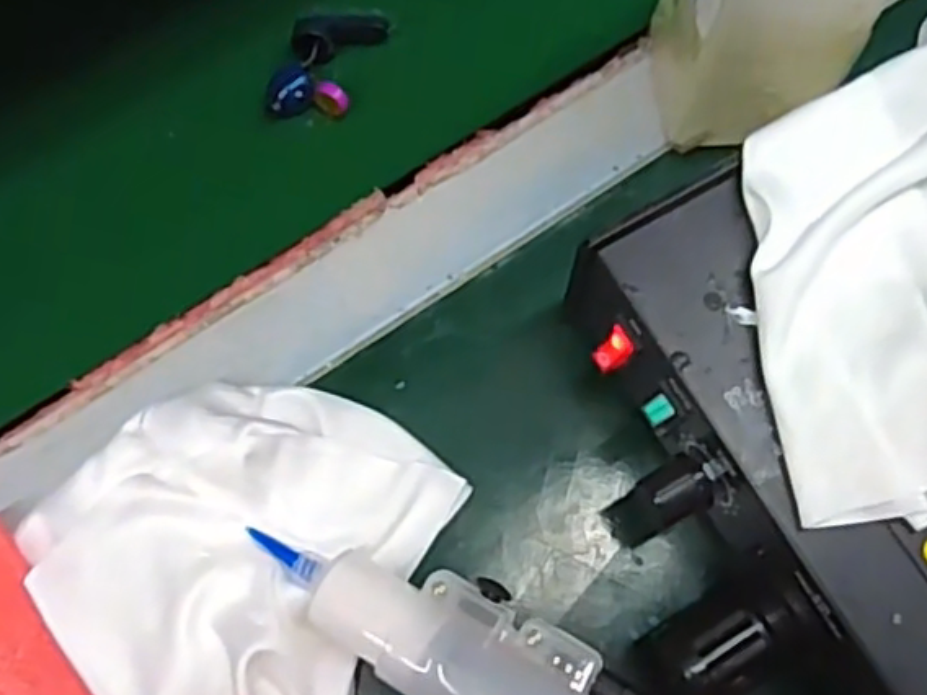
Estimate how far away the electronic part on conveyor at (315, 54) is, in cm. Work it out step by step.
Endpoints: (266, 114), (388, 20)
Physical span ≈ 5.6 cm
Apparent span = √((388 − 266)² + (114 − 20)²) = 154 px
Focal length ≈ 970 px
Depth = focal length × physical span / apparent span = 970 × 5.6 / 154 = 35.3 cm
